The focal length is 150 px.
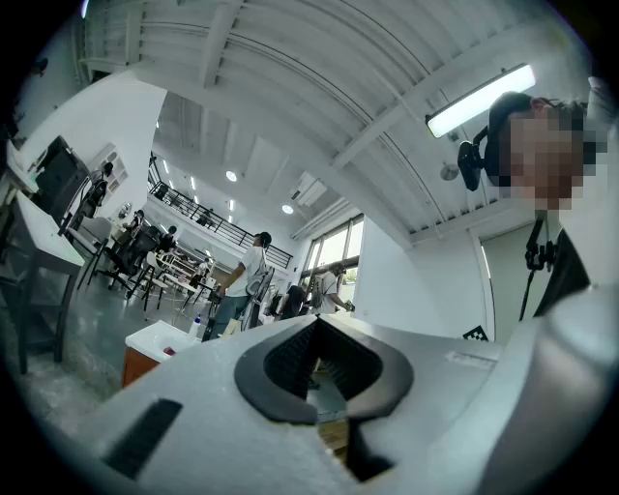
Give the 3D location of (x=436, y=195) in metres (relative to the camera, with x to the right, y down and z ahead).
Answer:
(1.749, -0.707, 1.706)

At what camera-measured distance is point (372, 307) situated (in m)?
2.610

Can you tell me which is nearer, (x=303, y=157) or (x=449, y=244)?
(x=303, y=157)

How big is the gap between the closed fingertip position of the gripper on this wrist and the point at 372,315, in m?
2.941

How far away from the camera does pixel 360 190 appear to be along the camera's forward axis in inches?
71.88

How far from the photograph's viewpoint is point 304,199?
6004mm

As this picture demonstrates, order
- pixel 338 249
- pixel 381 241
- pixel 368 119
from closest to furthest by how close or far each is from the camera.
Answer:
pixel 368 119
pixel 381 241
pixel 338 249

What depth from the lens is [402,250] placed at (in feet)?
8.725

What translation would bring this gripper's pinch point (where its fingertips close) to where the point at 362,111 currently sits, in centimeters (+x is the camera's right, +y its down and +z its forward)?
(45.4, -137.7, 101.0)

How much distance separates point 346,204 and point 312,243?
2.839 m

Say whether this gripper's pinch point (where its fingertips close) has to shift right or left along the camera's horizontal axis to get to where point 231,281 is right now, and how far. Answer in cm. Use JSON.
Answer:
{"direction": "left", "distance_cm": 89.0}

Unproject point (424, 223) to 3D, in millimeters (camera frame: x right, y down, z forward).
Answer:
(1920, -367, 2239)

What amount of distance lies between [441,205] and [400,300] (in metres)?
1.692

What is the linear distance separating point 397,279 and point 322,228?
4273 mm

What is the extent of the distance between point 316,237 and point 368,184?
17.137 feet

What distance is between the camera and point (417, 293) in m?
2.059

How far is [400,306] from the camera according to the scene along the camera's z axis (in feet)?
7.160

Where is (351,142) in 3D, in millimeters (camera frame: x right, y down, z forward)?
(392, -1117, 1389)

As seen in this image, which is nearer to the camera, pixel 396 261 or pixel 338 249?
pixel 396 261

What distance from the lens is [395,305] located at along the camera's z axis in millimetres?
2284

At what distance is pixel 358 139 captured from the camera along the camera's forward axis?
1.275 metres

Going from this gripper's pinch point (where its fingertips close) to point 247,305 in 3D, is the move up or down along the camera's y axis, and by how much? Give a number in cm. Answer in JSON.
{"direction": "down", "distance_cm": 60.3}

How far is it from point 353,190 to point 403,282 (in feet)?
6.048

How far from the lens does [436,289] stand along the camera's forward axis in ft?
5.970

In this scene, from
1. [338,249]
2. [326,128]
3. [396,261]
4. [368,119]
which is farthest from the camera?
[338,249]

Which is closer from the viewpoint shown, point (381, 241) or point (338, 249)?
point (381, 241)

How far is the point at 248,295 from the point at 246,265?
0.320m
